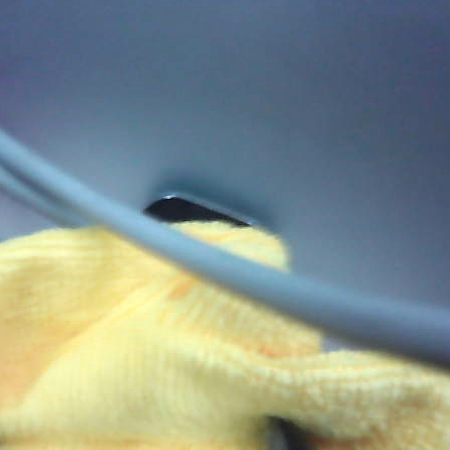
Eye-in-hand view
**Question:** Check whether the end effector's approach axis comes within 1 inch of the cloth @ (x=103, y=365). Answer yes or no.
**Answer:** Yes

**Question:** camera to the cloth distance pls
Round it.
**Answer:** About 4 inches.

